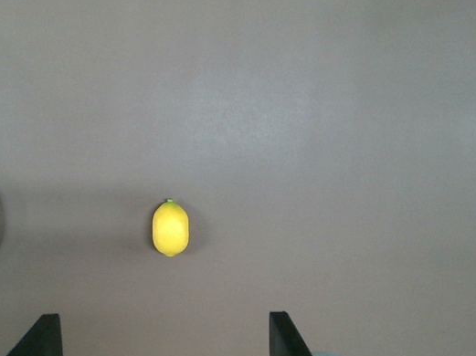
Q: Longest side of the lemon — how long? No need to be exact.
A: 9 cm.
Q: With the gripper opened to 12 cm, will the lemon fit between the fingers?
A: Yes.
